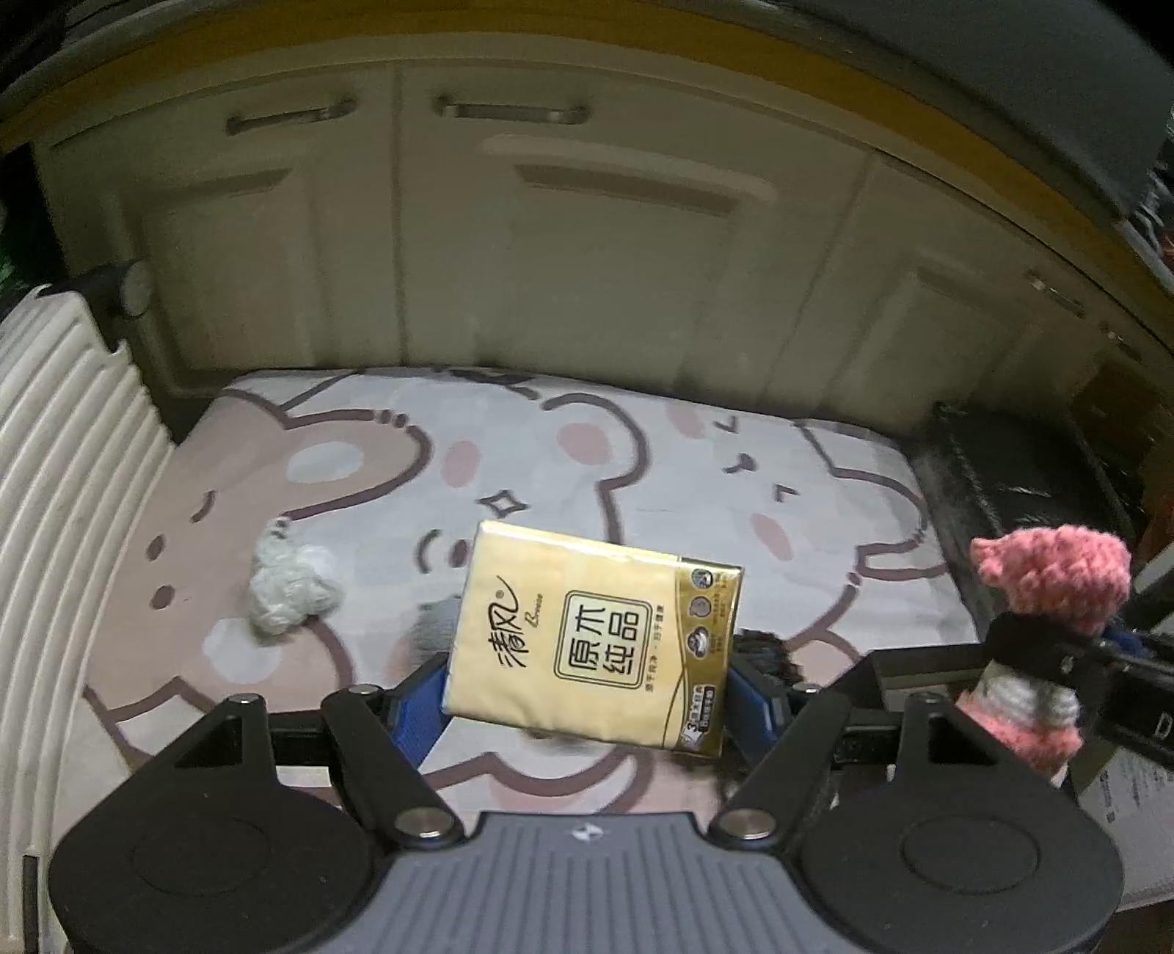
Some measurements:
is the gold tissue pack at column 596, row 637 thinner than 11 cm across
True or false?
true
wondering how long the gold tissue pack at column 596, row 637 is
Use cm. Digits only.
6.8
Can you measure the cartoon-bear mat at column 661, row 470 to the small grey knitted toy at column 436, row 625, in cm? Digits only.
23.9
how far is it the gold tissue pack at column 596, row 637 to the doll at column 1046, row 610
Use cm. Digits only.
14.6
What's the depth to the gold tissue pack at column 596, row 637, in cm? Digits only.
13.1
